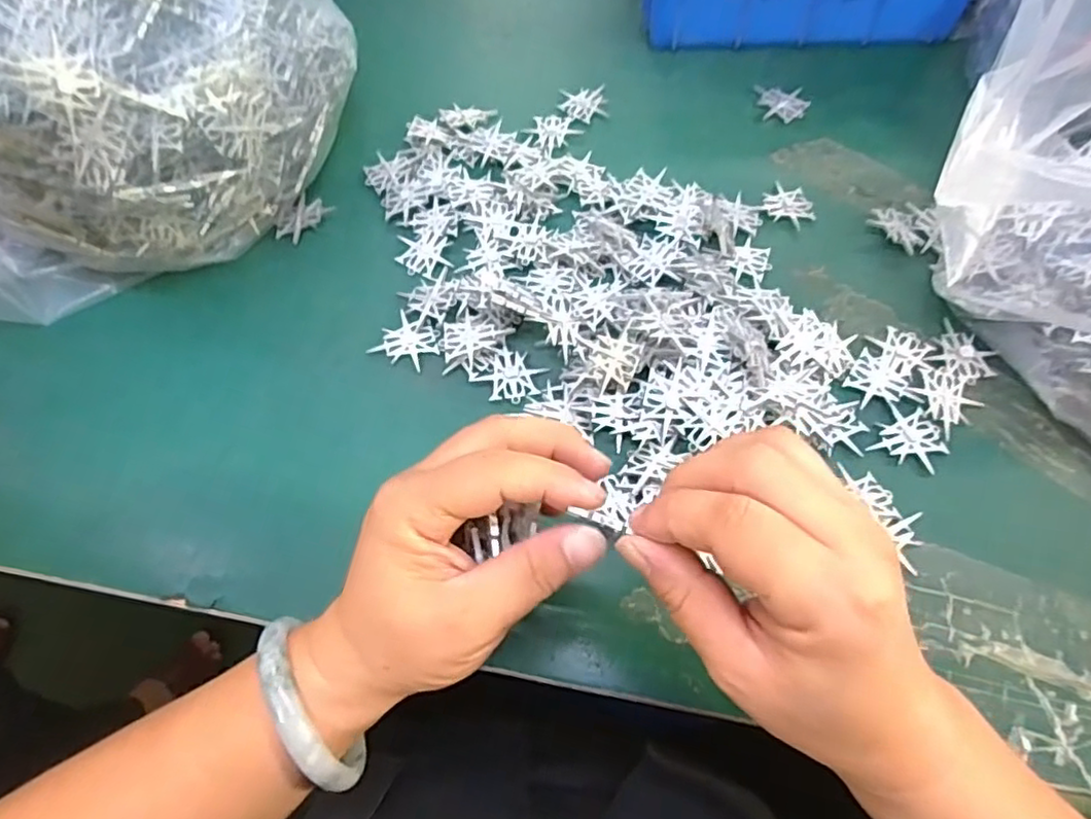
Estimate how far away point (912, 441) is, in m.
0.335
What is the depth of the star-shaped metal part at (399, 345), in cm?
37.2
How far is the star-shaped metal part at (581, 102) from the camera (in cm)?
46.1
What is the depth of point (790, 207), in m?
0.410
